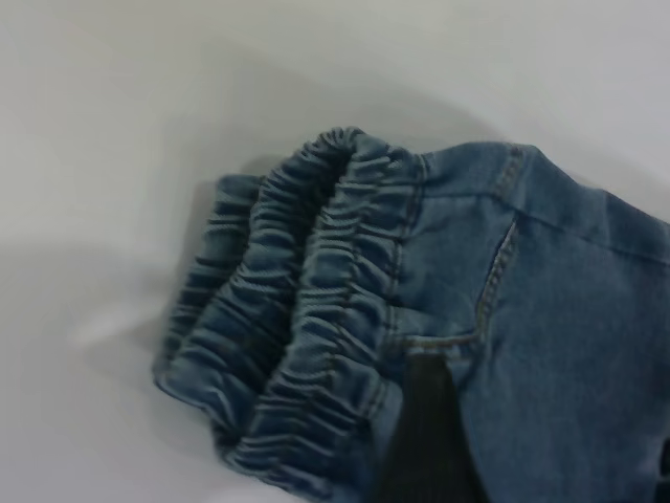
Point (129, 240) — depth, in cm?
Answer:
25.5 cm.
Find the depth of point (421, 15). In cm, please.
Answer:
33.5 cm.
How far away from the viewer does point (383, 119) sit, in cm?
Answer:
31.5 cm.
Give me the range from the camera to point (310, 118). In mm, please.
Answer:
298 mm.
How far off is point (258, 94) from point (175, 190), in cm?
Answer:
5.9 cm.
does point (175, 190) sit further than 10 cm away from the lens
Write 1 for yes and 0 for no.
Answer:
1
